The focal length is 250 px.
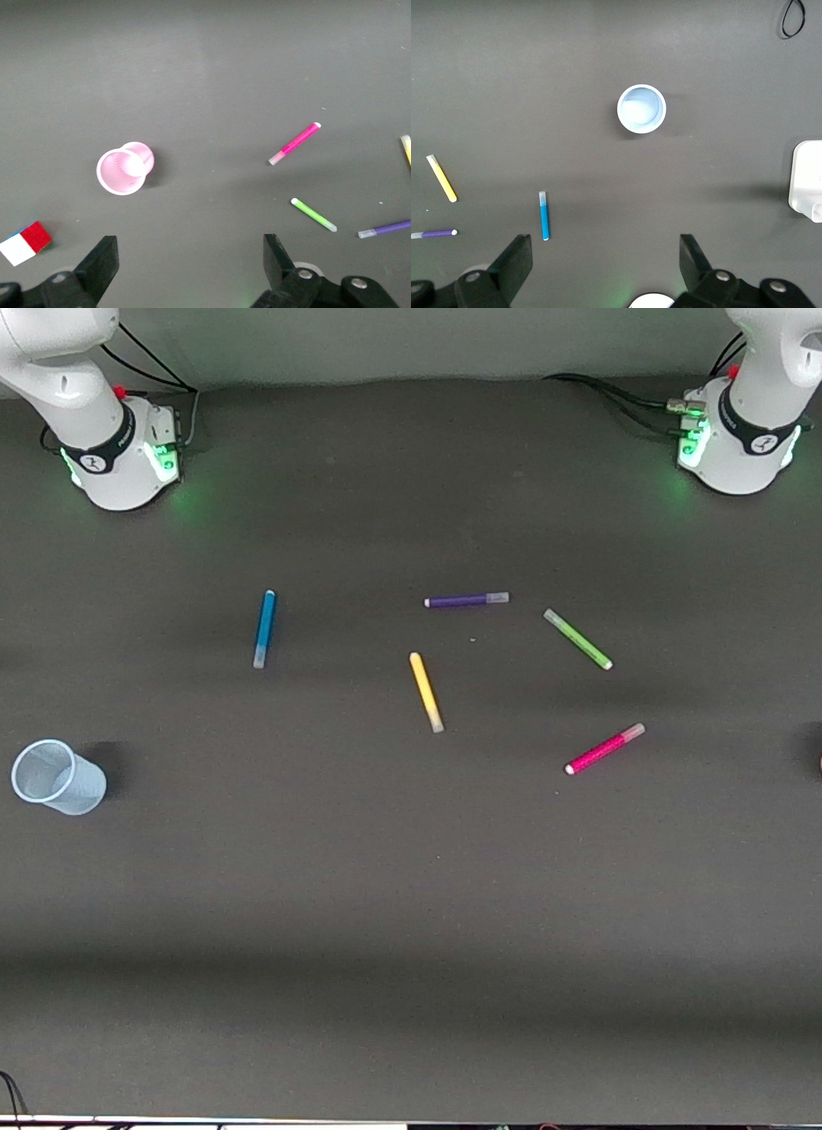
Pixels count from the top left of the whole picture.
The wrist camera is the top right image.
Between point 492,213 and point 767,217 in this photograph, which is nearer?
point 767,217

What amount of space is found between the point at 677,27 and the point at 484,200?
62.3 cm

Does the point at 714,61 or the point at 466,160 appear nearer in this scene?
the point at 714,61

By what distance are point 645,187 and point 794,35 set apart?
1.454 feet

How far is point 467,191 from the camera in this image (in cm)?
65.7

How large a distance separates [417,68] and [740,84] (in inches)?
28.98

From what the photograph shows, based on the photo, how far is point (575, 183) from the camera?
62.3cm

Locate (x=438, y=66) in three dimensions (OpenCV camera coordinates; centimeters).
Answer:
(-41.7, -20.4, 58.5)

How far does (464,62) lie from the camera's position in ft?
1.893

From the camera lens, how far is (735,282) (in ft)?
0.329

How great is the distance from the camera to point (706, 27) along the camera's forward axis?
513 millimetres

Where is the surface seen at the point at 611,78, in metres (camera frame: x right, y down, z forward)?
(-0.010, -0.166, 0.554)

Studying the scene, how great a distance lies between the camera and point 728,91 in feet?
1.767

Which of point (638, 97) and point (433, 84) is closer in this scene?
point (638, 97)

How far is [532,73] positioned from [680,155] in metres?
0.386

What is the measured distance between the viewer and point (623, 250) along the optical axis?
0.656m

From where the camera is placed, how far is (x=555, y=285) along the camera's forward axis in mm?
702
